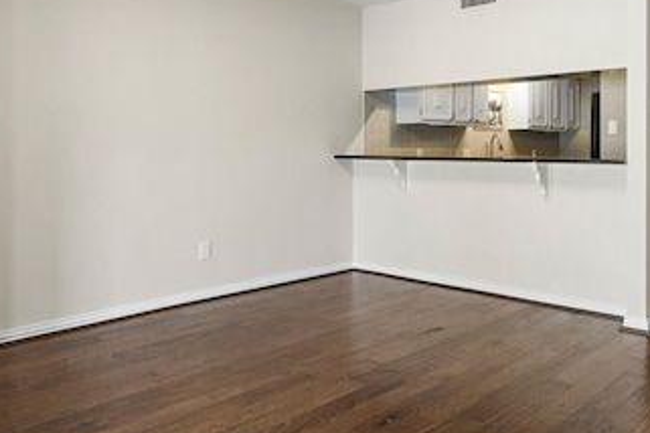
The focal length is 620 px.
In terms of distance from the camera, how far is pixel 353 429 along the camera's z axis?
255cm

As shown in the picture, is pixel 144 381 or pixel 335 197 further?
pixel 335 197

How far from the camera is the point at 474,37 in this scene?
15.5ft

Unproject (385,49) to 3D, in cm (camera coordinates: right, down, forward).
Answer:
(56, -151, 549)

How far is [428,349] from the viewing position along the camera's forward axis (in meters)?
3.48

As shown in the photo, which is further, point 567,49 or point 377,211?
point 377,211

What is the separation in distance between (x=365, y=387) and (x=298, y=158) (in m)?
2.69

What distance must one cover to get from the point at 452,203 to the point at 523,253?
0.78 metres

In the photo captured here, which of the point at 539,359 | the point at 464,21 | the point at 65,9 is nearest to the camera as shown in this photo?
the point at 539,359

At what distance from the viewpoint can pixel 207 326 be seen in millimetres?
4138

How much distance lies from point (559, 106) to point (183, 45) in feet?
8.92

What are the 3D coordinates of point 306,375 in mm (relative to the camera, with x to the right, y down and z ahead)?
(-65, 774, 3179)

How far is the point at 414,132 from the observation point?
527 centimetres

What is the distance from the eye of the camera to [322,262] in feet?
18.3

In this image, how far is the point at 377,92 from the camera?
5.63m

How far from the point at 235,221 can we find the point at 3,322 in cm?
160

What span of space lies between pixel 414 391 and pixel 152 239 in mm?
2347

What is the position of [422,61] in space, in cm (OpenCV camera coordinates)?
(84, -133, 517)

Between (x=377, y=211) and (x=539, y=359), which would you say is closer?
(x=539, y=359)

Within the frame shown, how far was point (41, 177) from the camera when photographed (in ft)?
13.2

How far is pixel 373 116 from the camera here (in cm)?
568

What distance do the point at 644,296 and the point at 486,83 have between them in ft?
6.69

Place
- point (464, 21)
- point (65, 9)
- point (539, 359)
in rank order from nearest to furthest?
1. point (539, 359)
2. point (65, 9)
3. point (464, 21)
